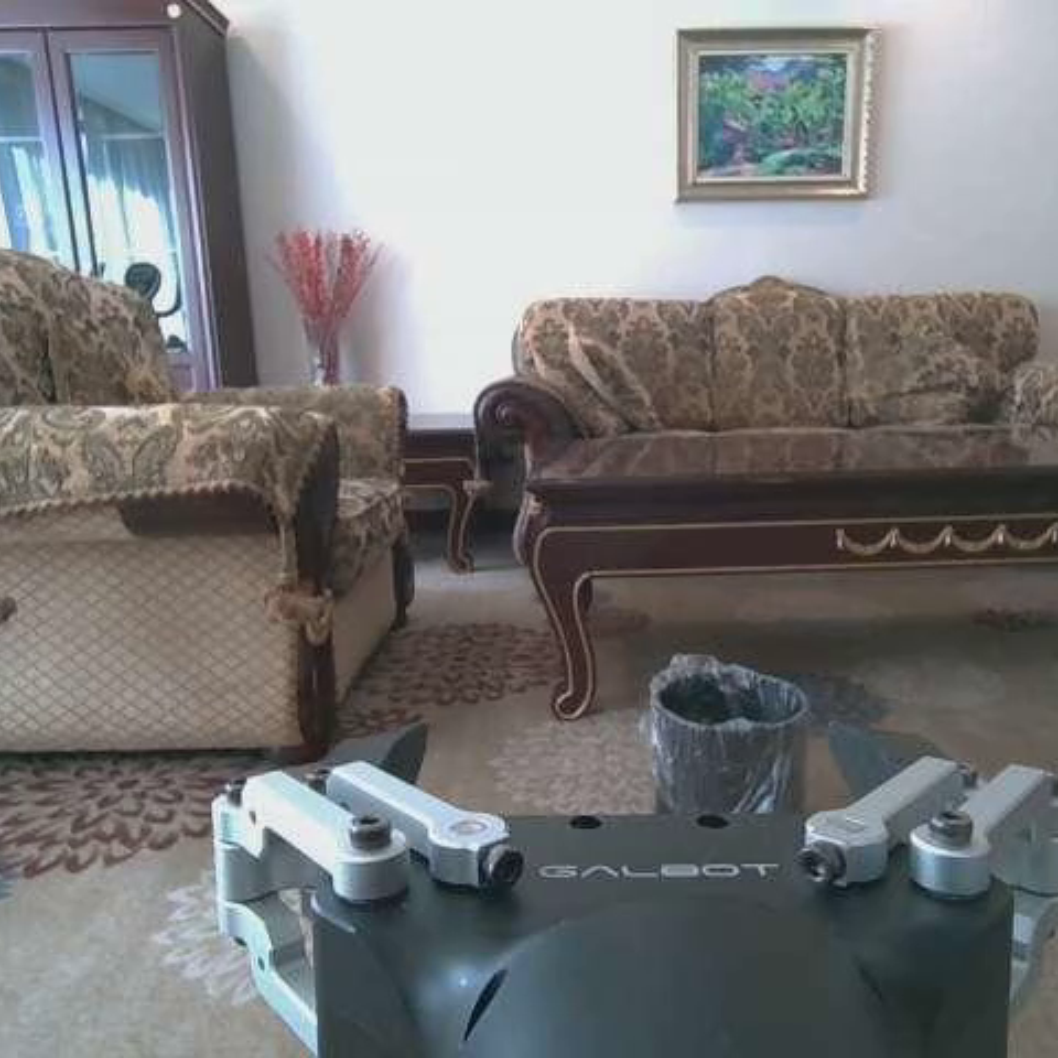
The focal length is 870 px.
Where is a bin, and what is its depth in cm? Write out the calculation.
Pixel: (724, 743)
Endpoints: (646, 735), (805, 735)
Size in pixels = 805 - 646 = 159 px
Physical size: about 21.4 cm
Depth = focal length * physical size / size in pixels = 870 * 21.4 / 159 = 117.1 cm
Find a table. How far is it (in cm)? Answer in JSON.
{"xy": [913, 503], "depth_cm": 170.5}
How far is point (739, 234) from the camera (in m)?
3.567
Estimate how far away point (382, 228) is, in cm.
354.6
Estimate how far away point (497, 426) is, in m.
2.810
